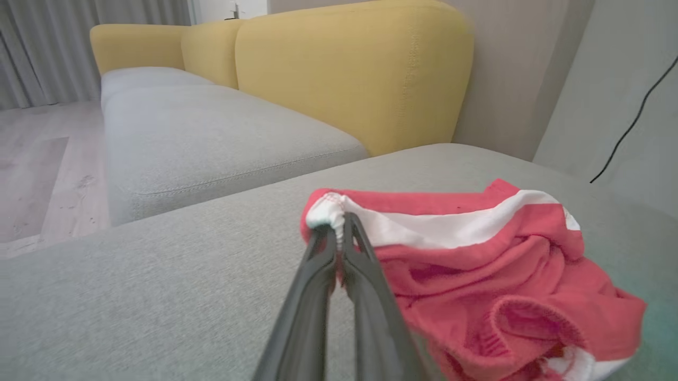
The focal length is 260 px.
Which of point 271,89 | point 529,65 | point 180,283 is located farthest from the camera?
point 271,89

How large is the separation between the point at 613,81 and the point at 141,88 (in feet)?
5.705

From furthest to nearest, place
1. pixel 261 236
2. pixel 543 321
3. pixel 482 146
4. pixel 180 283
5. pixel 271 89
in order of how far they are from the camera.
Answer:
pixel 271 89, pixel 482 146, pixel 261 236, pixel 180 283, pixel 543 321

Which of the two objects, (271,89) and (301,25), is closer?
(301,25)

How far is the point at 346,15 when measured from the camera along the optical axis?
73.8cm

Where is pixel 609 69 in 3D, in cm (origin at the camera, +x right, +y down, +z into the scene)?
(80.6, -39.7, 71.9)

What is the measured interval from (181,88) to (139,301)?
3.961 feet

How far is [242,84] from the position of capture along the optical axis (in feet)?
4.452

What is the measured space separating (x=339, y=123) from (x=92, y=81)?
3.162m

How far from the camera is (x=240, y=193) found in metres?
0.349

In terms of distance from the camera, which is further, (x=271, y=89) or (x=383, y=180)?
(x=271, y=89)

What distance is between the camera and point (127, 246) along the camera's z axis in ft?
0.793

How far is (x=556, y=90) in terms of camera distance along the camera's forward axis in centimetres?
78.5

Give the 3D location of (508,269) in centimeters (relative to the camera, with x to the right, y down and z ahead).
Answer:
(11.5, 4.6, 17.2)

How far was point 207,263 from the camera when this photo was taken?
0.724ft

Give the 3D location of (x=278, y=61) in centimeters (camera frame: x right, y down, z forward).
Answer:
(-24.1, -56.6, 102.6)

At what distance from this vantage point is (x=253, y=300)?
0.620 feet

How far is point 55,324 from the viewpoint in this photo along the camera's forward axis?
6.48 inches

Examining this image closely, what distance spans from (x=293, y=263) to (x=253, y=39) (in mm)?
1272

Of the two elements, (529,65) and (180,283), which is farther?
(529,65)

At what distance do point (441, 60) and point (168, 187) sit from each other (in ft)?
2.209

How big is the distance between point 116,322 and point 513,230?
291 mm

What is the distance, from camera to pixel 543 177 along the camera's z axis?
45.2cm
